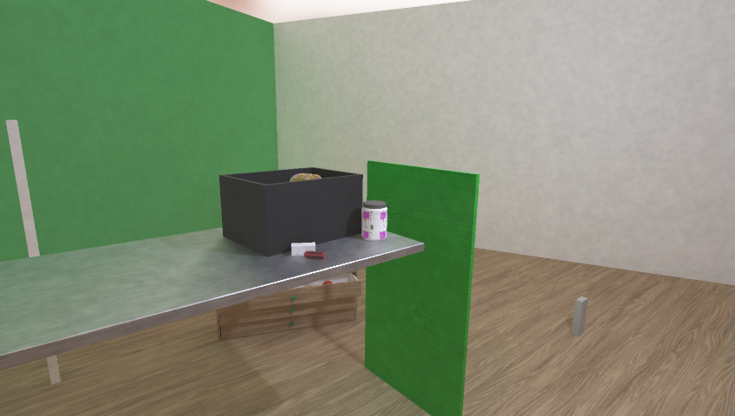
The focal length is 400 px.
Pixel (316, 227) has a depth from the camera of 1.3 metres.
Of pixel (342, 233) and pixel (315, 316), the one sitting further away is pixel (315, 316).
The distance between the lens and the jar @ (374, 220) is 1.4 metres.
